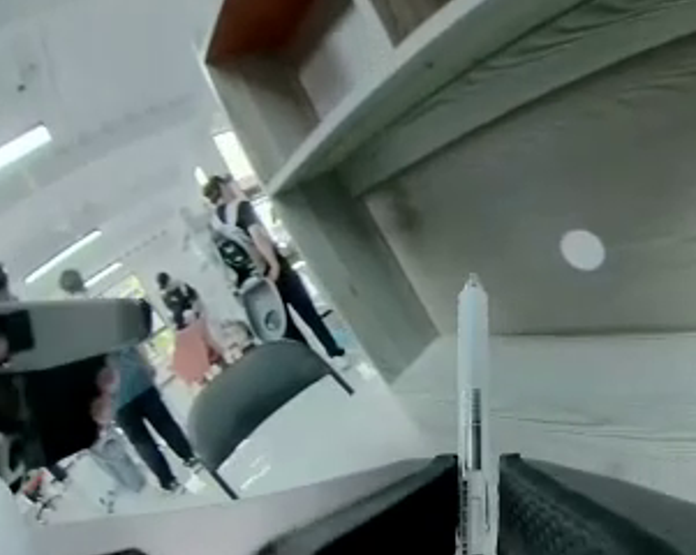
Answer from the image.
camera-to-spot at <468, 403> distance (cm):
10.9
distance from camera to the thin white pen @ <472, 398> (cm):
10.9
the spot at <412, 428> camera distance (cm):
41.7
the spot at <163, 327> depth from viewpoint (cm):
440.5
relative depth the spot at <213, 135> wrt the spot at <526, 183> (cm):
382.1
